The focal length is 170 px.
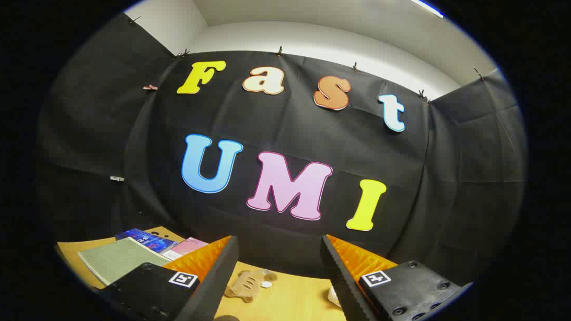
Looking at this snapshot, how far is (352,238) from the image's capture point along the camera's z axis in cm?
74.3

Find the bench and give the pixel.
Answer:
(289, 302)

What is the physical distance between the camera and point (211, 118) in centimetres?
87.5

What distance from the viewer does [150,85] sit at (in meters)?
0.873

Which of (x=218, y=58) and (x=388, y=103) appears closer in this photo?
(x=388, y=103)

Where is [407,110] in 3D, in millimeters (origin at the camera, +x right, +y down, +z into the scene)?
(762, -368, 836)

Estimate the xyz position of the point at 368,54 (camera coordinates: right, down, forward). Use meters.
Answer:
(0.646, -0.959, 0.968)

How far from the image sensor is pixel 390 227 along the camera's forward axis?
0.742m

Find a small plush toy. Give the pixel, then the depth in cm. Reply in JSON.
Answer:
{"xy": [247, 284], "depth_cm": 42.5}

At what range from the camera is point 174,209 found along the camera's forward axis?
815 millimetres

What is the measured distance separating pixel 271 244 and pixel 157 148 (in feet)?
3.098

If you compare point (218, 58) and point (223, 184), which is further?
point (218, 58)

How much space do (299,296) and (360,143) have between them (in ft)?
2.797

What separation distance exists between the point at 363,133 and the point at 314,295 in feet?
2.966

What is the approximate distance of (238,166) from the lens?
81.9 cm

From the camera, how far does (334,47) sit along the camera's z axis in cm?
98.0

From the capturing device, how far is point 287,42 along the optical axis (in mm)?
994

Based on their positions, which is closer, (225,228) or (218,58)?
(225,228)

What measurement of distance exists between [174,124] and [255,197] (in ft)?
2.365
